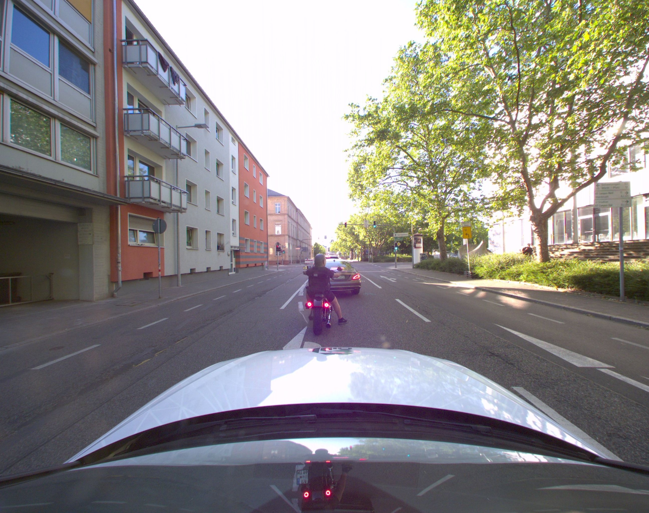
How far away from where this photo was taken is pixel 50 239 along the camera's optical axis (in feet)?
29.7

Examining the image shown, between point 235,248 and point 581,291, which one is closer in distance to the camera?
point 581,291

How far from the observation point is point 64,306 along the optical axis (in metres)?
7.93

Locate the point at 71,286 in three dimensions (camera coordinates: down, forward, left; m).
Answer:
(1.17, 9.05, 9.58)

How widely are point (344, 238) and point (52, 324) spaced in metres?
72.4

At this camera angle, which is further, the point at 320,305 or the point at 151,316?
the point at 151,316

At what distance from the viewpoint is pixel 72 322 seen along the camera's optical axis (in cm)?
634

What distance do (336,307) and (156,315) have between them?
5.37m

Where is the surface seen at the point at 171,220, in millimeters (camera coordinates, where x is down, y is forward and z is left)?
(-1821, 12918, 8368)

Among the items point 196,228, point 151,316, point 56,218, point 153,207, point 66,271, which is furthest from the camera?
point 196,228

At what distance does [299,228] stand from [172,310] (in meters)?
57.7

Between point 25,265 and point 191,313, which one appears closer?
point 191,313

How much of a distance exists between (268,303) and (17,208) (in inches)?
307

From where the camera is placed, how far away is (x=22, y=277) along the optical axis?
322 inches

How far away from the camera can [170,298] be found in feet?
32.2

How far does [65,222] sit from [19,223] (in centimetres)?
228

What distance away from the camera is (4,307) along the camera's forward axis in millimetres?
7757

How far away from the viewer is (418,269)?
2389cm

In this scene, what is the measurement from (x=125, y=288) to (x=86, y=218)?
3015mm

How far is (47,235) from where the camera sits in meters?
9.05

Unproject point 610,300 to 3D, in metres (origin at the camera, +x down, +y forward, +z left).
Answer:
(1.35, 7.25, -8.41)

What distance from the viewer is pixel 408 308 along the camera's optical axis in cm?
699

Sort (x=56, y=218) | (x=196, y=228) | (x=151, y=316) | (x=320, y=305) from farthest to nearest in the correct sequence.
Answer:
(x=196, y=228) → (x=56, y=218) → (x=151, y=316) → (x=320, y=305)
